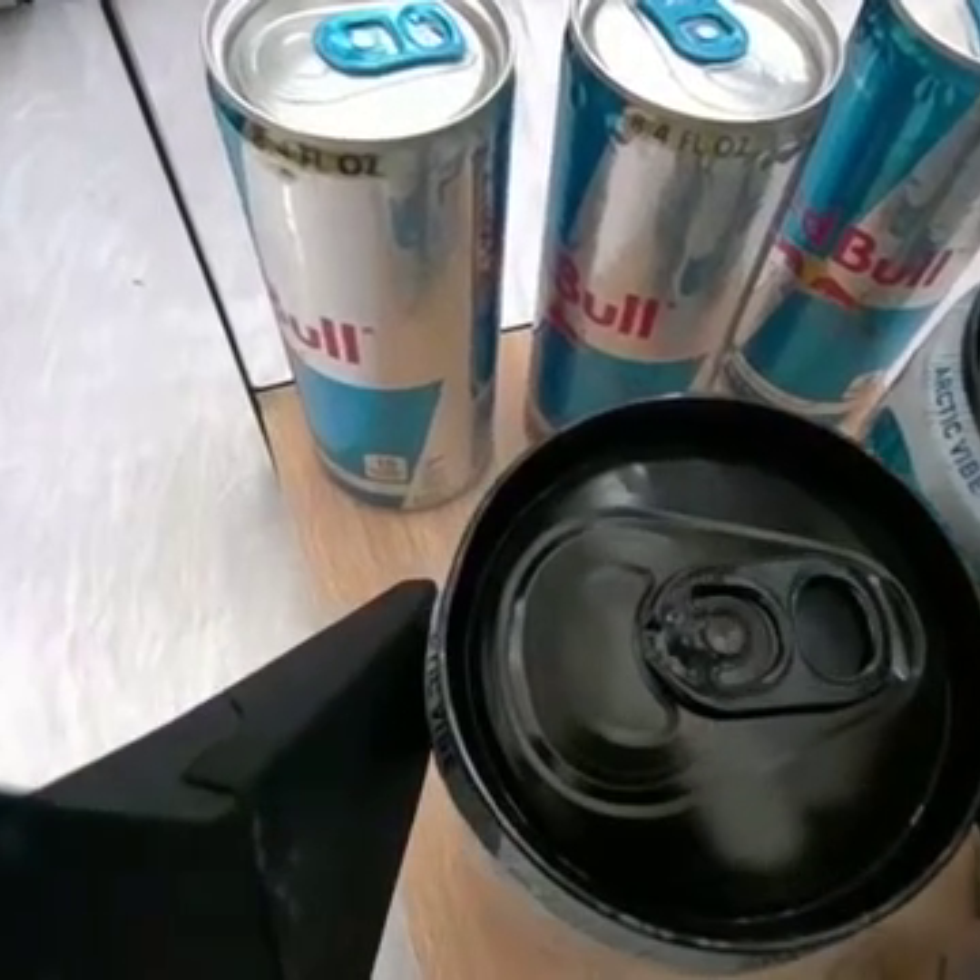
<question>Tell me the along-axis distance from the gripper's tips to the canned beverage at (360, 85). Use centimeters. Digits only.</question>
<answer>6.5</answer>
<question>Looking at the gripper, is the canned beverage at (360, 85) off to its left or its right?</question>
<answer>left</answer>
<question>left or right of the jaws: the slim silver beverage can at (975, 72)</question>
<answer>right</answer>
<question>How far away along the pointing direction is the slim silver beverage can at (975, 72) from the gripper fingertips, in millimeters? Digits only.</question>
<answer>92</answer>
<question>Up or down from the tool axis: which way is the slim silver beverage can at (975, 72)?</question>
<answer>up</answer>
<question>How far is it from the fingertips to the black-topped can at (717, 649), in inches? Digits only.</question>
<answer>0.8</answer>
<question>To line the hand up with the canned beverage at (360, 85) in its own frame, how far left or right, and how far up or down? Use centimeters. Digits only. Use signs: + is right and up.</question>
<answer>(-5.0, 6.7)</answer>
